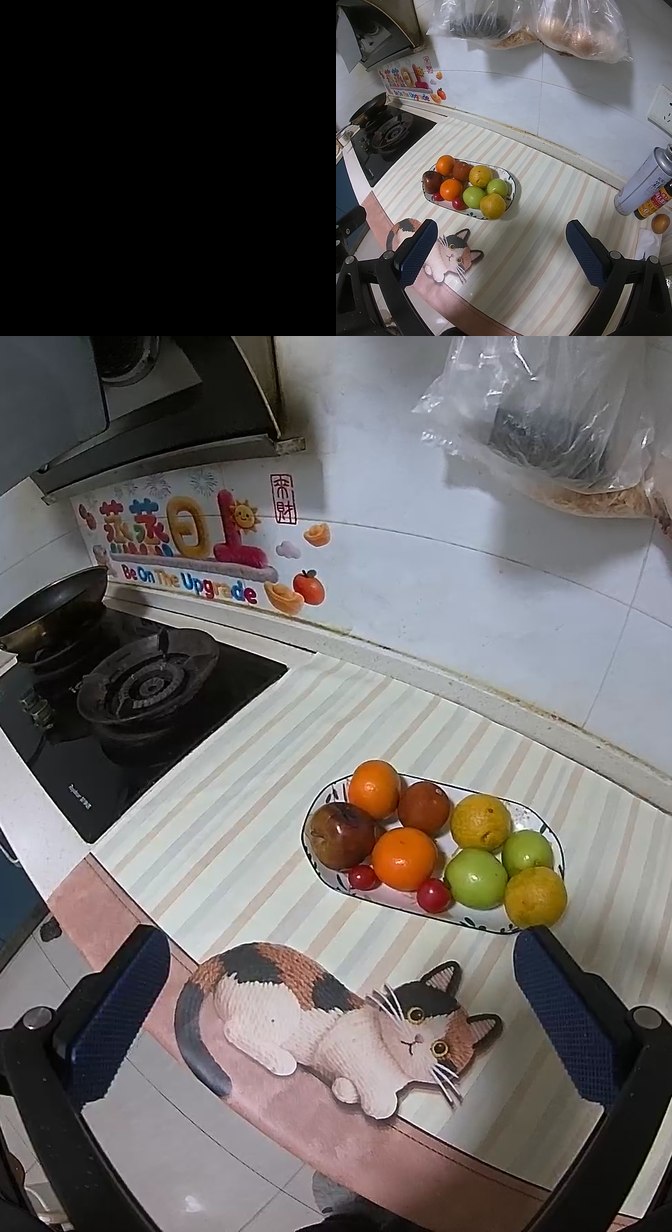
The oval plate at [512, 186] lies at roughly 42 centimeters from the camera.
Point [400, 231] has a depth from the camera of 38 centimeters.
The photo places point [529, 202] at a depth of 42 centimeters.
